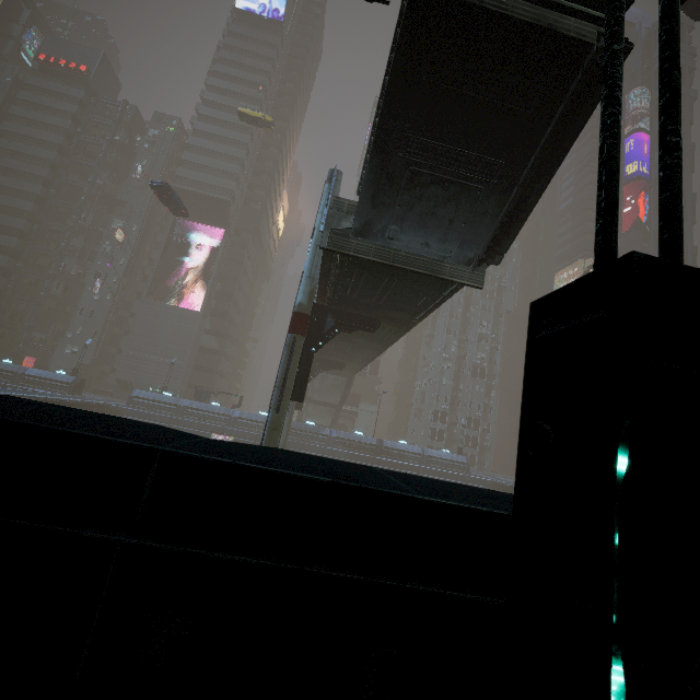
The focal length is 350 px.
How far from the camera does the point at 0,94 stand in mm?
56375

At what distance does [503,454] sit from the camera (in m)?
76.0

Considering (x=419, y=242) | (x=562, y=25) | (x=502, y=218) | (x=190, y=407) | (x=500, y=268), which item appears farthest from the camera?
(x=500, y=268)

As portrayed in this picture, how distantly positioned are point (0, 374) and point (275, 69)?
6412 cm

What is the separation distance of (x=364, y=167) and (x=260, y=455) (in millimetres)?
11191

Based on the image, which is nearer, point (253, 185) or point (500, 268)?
point (253, 185)

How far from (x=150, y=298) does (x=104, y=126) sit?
31.0 metres

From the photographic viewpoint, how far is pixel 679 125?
5.41 ft

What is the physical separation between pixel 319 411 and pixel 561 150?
43.9m

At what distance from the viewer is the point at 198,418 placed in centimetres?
4172

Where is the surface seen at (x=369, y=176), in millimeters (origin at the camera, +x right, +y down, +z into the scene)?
(547, -4953, 10000)

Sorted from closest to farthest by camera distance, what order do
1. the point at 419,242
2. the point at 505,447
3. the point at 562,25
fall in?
the point at 562,25 → the point at 419,242 → the point at 505,447

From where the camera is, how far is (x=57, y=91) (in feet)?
184

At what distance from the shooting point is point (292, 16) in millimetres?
67062

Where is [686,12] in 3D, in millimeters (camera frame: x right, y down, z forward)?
(20960, -21029, 21812)

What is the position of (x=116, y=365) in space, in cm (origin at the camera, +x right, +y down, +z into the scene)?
(-3578, 243, 5362)

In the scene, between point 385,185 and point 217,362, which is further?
point 217,362

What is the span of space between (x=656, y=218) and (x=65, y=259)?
10691 centimetres

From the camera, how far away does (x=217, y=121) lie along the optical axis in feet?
189

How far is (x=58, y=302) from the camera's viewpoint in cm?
5438

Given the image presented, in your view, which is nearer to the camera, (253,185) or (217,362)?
(217,362)

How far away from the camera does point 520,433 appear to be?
160 cm

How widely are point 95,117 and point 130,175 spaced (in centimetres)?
1079
